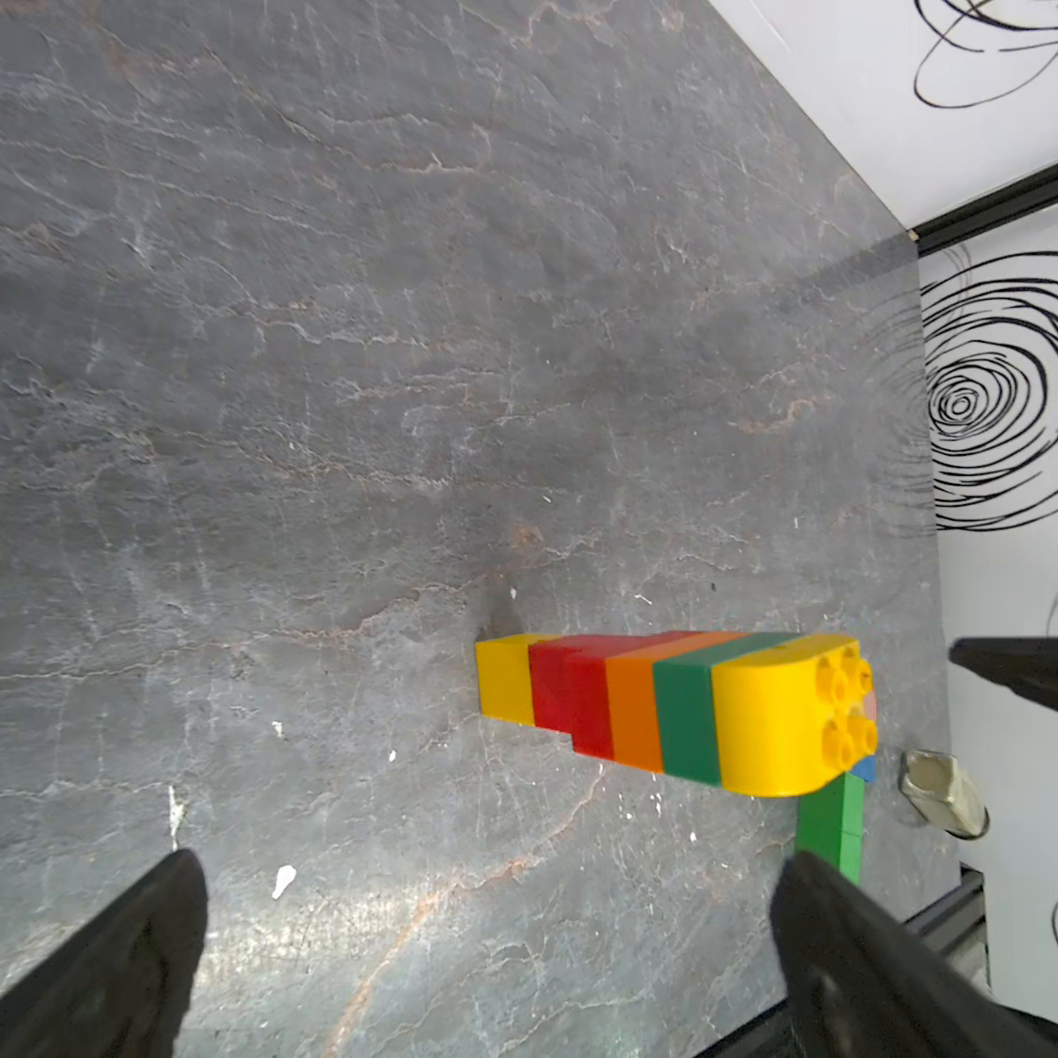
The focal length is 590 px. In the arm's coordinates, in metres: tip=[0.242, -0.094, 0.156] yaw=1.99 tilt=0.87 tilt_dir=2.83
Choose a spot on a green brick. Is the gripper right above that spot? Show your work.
Green brick: pixel (680, 674)
Spot straight below the gripper: (238, 738)
Offset right in the image: about 0.086 m
Offset up in the image: about 0.023 m
Image right, in the arm's axes = (cos(yaw), sin(yaw)) = (cos(1.99), sin(1.99)) = (-0.407, 0.913)
Image up, in the arm's axes = (-sin(yaw), cos(yaw)) = (-0.913, -0.407)
Move = offset right * image right + offset up * image up = 0.086 * (-0.407, 0.913) + 0.023 * (-0.913, -0.407) = (-0.056, 0.069) m
New position = tip + move = (0.242, -0.094) + (-0.056, 0.069) = (0.186, -0.025) m
Length of the move = sqrt((-0.056)^2 + 0.069^2) = 0.089 m
Lined up (within 0.02 m)? 0.089 >= 0.02, so no
